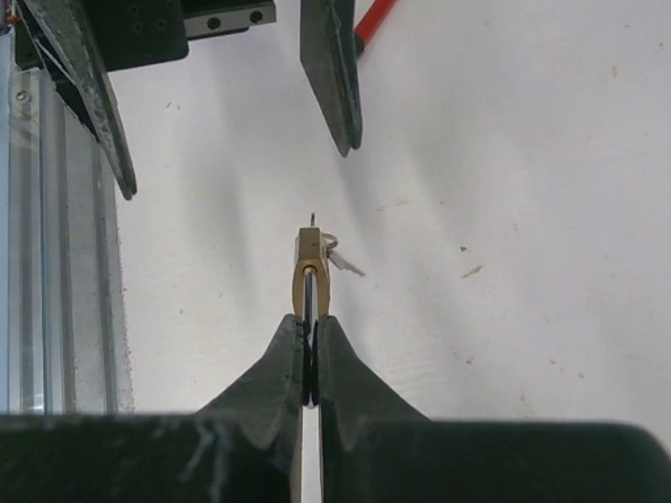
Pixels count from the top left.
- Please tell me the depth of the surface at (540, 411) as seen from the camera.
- 291 mm.
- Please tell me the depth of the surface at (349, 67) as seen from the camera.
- 192 mm.
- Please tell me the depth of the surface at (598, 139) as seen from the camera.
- 348 mm.
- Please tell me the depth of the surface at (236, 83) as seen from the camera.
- 405 mm.
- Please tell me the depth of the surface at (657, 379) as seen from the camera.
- 290 mm.
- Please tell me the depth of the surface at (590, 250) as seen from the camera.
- 322 mm.
